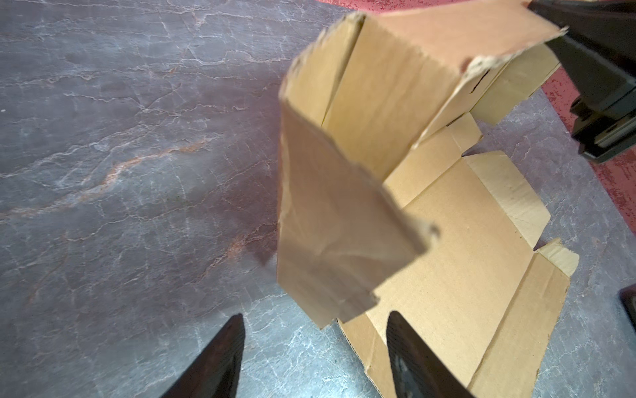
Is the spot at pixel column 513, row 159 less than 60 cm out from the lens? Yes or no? Yes
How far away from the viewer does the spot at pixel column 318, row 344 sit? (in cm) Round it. Around 19 cm
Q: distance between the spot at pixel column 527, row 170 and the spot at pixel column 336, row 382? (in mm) Around 446 mm
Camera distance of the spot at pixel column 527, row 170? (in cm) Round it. Around 39 cm
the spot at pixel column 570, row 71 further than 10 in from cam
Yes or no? No
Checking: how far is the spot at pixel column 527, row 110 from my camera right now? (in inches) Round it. Around 18 in
